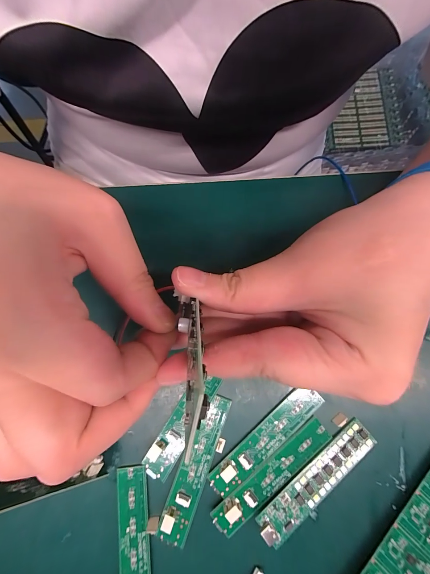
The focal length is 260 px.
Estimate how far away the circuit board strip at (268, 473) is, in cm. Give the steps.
Endpoints: (217, 528), (324, 428)
Physical size ≈ 8.5 cm
Apparent size = √((324 - 217)² + (528 - 428)²) = 146 px
Distance from the camera = focal length × physical size / apparent size = 260 × 8.5 / 146 = 15.1 cm
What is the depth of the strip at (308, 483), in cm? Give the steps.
Endpoints: (368, 431), (262, 538)
Physical size ≈ 8.8 cm
Apparent size = √((368 - 262)² + (538 - 431)²) = 151 px
Distance from the camera = focal length × physical size / apparent size = 260 × 8.8 / 151 = 15.2 cm
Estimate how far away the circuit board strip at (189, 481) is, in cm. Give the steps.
Endpoints: (217, 394), (167, 544)
Physical size ≈ 9.3 cm
Apparent size = √((217 - 167)² + (544 - 394)²) = 158 px
Distance from the camera = focal length × physical size / apparent size = 260 × 9.3 / 158 = 15.3 cm
